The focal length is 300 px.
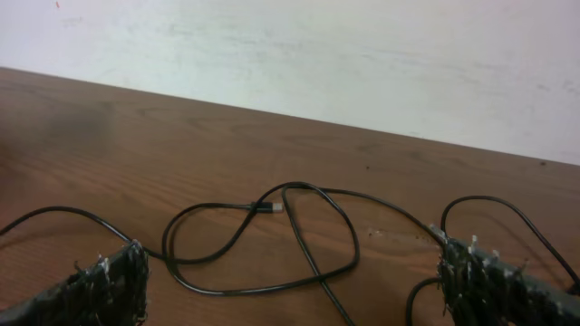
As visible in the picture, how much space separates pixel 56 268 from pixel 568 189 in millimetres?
695

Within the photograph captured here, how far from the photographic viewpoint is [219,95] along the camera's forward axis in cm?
64.3

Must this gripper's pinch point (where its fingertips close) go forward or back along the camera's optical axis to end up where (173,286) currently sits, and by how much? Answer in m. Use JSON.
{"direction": "forward", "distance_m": 0.170}

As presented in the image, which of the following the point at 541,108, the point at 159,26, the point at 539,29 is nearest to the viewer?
the point at 539,29

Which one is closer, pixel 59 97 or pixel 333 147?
pixel 333 147

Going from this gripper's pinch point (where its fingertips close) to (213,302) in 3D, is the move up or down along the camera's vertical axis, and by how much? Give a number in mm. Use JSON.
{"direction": "down", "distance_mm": 88}

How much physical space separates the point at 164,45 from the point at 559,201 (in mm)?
754

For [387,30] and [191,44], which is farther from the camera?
[191,44]

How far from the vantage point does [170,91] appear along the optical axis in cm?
66.7

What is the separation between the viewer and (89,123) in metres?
0.523

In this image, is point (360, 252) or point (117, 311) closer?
point (117, 311)

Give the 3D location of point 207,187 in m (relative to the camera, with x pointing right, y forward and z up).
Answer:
(-0.108, 0.394, -0.035)

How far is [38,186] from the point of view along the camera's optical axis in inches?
14.44

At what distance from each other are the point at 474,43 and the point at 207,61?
0.497 m

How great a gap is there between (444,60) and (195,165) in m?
0.456

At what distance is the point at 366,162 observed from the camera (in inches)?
19.17

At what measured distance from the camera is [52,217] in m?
0.324

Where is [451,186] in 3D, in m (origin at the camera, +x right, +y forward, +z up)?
(0.251, 0.446, -0.037)

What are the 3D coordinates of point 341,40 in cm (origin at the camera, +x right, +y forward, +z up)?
(9.8, 53.3, 22.1)

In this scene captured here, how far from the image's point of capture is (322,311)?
25.6 centimetres

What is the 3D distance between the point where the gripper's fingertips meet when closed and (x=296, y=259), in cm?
21.9

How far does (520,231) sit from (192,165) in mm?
451

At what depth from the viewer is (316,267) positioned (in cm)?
29.6

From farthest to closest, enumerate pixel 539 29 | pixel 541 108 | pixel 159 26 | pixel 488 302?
pixel 159 26 > pixel 541 108 > pixel 539 29 > pixel 488 302

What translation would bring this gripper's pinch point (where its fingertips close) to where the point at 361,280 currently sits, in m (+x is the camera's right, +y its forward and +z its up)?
(0.073, 0.193, -0.082)

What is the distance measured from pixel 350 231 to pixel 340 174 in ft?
0.402

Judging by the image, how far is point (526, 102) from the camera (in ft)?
1.678
